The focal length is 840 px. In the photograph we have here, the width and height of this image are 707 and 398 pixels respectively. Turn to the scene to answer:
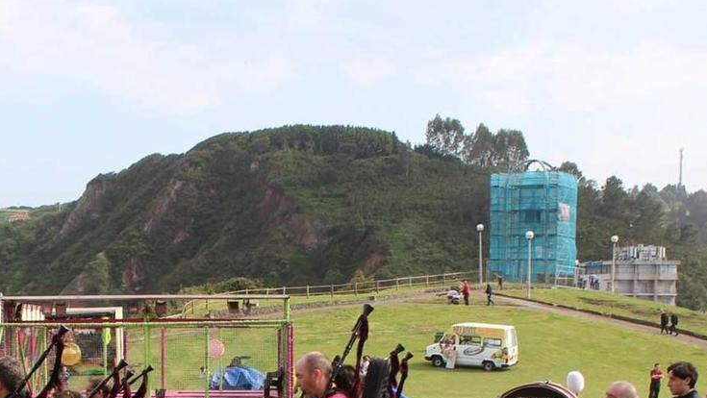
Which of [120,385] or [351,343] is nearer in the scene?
[351,343]

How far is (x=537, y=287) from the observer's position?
5395cm

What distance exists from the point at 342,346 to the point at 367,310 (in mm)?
25803

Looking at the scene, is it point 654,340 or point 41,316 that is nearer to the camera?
point 41,316

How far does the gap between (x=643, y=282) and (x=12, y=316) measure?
199ft

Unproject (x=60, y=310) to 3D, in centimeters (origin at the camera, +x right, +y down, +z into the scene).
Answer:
(-574, 218, 1637)

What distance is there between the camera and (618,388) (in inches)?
256

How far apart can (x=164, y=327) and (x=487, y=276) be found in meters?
50.5

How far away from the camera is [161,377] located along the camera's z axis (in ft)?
49.7

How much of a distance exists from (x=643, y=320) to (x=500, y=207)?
3060 centimetres

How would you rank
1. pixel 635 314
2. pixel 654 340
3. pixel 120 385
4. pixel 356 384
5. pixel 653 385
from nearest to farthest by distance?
pixel 356 384
pixel 120 385
pixel 653 385
pixel 654 340
pixel 635 314

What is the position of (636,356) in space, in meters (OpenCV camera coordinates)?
(10.65, 5.93, 32.11)

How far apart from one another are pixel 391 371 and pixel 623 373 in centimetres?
2462

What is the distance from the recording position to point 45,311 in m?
16.9

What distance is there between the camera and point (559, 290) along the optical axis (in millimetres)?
51947

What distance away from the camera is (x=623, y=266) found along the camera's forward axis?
6705cm

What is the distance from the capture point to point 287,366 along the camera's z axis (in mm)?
12204

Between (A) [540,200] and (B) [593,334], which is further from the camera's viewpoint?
(A) [540,200]

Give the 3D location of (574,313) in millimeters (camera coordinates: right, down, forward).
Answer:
(10907, 5674, 41988)

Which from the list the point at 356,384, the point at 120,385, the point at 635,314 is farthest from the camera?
the point at 635,314

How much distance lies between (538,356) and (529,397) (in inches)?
968

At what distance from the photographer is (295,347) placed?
102 ft

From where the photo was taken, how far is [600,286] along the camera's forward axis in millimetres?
65035
